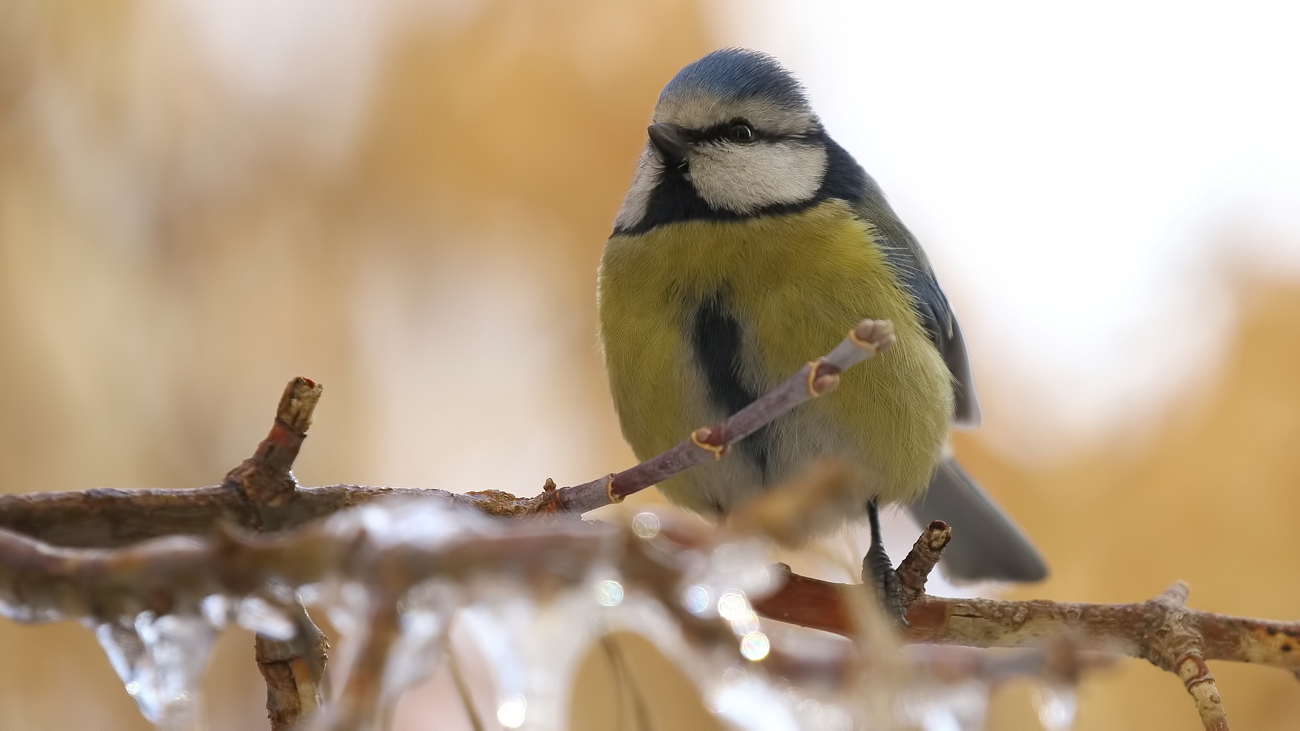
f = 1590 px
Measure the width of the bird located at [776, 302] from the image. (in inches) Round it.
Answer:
2 inches
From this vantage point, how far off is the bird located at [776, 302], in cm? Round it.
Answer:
21 centimetres
